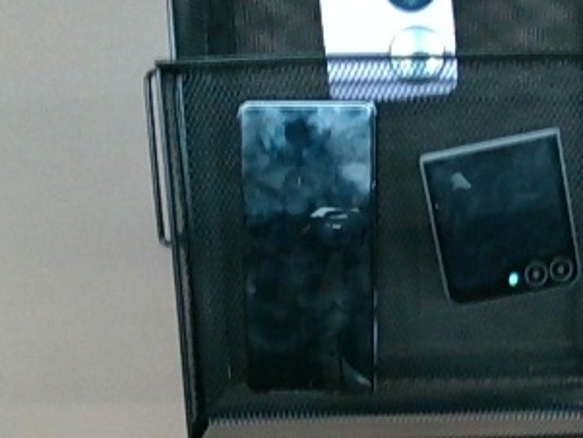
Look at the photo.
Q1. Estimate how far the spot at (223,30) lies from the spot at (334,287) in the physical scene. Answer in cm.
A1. 20

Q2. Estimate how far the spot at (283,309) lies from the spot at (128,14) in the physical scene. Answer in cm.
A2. 23

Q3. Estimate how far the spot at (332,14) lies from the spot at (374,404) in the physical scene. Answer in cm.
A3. 24

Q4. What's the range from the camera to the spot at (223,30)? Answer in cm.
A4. 52

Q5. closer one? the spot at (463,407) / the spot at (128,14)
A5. spot at (463,407)

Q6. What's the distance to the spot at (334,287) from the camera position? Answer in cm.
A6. 44

